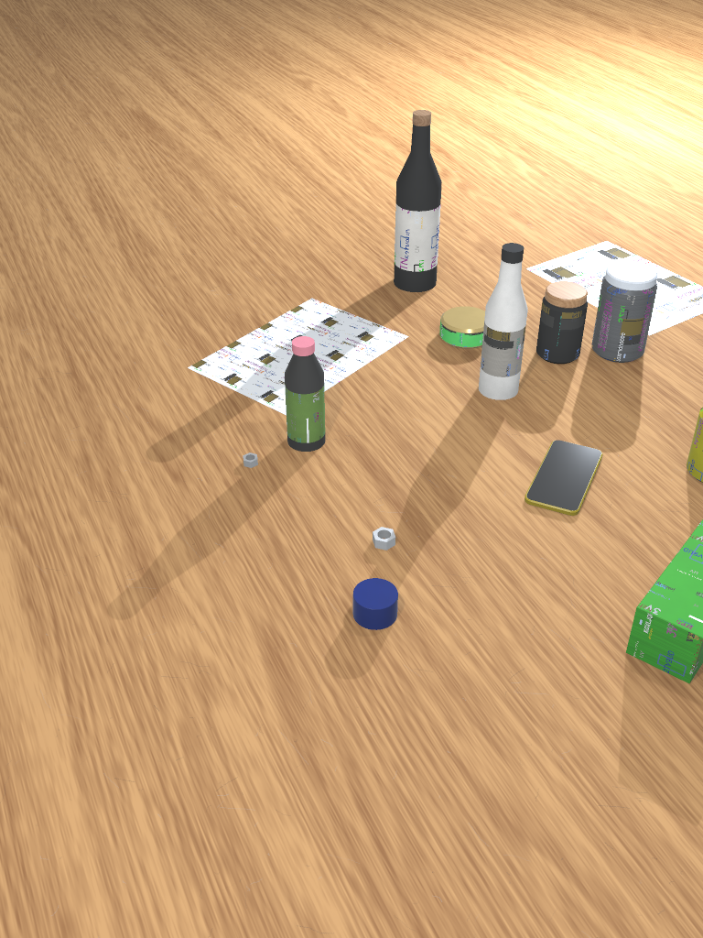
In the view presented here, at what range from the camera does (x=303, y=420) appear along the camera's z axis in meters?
1.38

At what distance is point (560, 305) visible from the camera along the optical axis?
153.8 cm

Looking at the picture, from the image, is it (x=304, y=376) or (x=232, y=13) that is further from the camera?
(x=232, y=13)

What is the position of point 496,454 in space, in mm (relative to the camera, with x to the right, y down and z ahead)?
(201, -20, 1410)

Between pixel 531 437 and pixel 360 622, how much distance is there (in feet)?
1.45

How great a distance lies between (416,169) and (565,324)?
1.215 ft

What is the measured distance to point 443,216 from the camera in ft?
6.73

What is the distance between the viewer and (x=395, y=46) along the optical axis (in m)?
3.04

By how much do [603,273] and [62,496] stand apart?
1057 millimetres

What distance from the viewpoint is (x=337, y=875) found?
90.8 cm

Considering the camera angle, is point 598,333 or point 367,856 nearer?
point 367,856

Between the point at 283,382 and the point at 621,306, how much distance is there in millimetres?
525

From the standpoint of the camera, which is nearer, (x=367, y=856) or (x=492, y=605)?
(x=367, y=856)

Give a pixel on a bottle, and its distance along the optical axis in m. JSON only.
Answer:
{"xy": [504, 329], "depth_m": 1.447}

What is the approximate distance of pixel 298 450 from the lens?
141.6 centimetres

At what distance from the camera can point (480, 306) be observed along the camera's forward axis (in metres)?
1.75

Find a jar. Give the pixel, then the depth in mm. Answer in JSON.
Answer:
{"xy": [562, 322], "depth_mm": 1551}

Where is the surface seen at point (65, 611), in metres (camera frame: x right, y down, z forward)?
(-0.328, 0.163, 1.169)

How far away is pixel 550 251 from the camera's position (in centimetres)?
192.4
